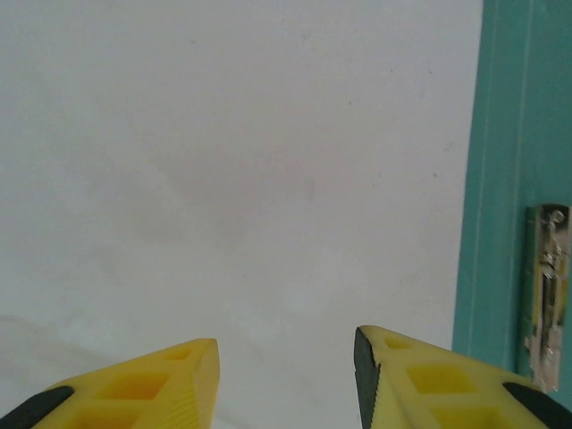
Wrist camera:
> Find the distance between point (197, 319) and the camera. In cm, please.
It's 13.5 cm away.
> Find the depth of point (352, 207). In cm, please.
I'd say 15.0 cm.
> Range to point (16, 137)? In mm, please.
Around 114 mm.
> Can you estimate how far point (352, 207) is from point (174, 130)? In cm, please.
Around 7.8 cm, point to point.
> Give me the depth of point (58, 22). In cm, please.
11.5 cm, roughly.
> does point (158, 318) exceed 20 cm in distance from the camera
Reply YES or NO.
NO
